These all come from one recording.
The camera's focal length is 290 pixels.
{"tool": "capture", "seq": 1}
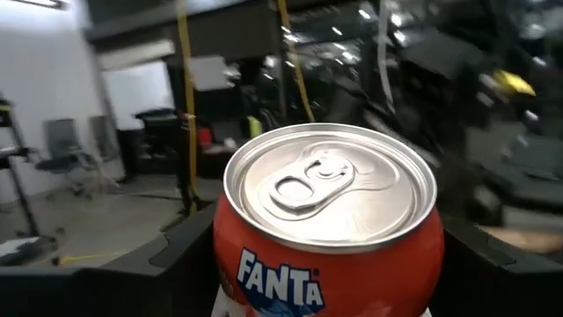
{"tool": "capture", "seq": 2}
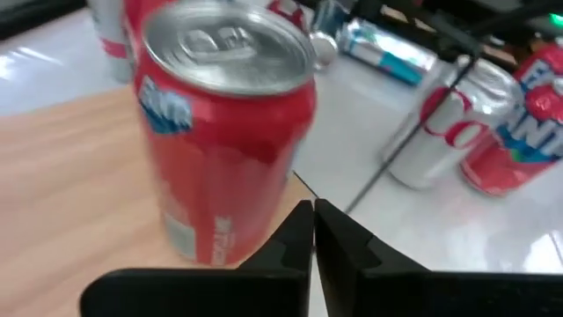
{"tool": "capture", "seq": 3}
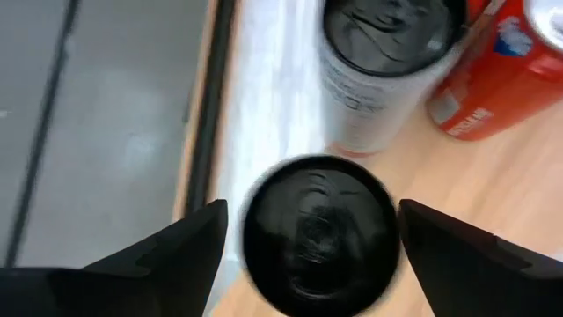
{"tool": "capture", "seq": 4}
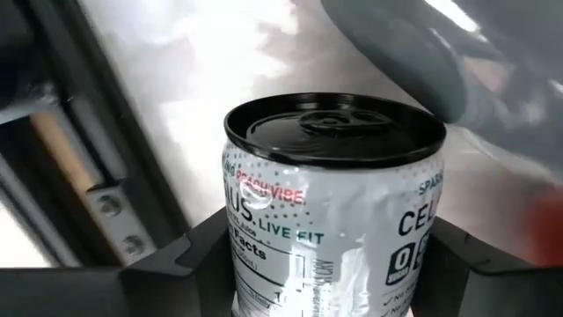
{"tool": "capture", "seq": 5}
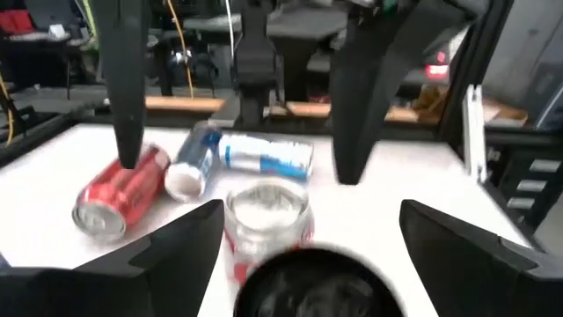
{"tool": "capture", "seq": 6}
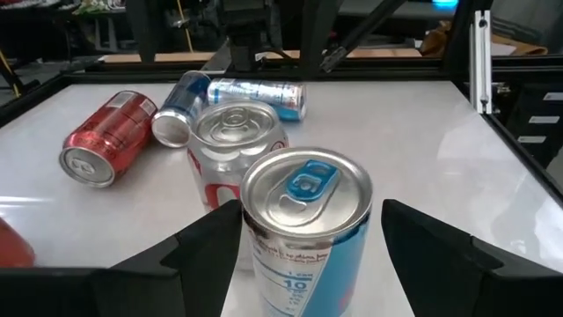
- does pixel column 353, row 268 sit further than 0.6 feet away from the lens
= no
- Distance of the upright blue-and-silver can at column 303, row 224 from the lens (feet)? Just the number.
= 0.3
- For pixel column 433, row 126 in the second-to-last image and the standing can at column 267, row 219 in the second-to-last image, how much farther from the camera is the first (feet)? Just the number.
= 1.2
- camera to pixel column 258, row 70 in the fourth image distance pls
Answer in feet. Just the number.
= 0.4
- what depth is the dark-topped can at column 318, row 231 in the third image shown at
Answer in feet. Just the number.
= 0.3
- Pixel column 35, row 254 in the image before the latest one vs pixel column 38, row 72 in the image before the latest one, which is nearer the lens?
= pixel column 35, row 254 in the image before the latest one
